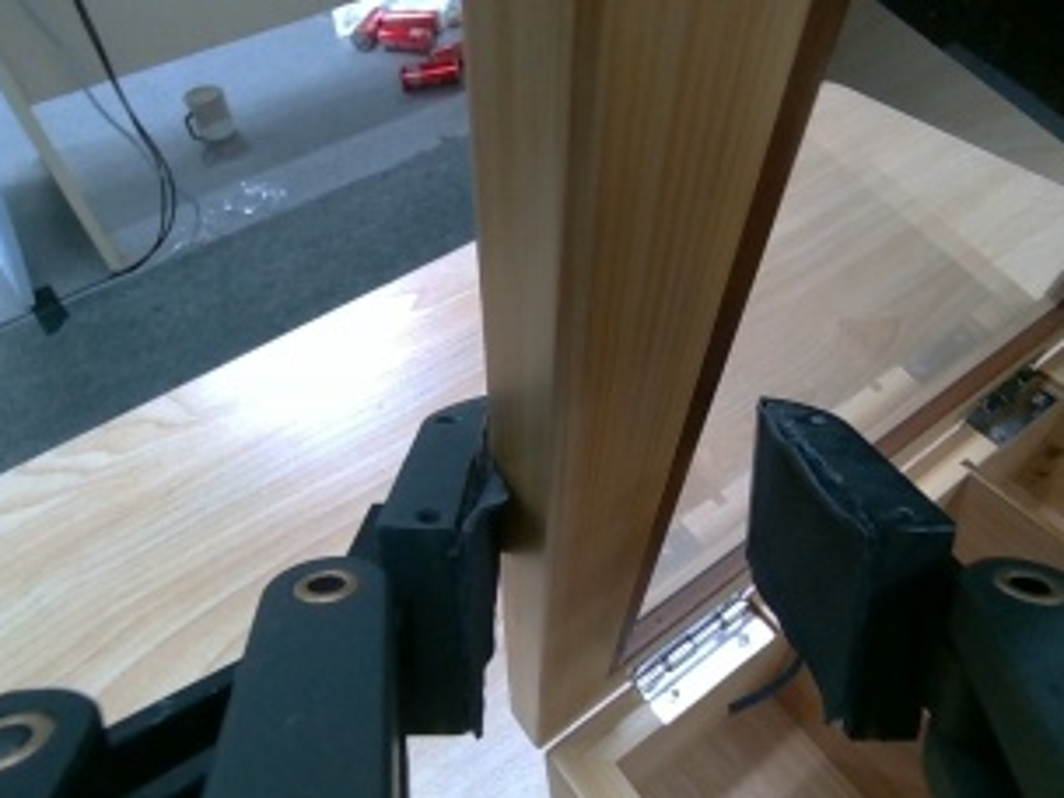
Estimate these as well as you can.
**Work out how long the metal hinge located at 729,635 is. I need it in mm.**
36

**Before I do anything, I need to know how wide the metal hinge located at 729,635 is. I need it in mm.**
14

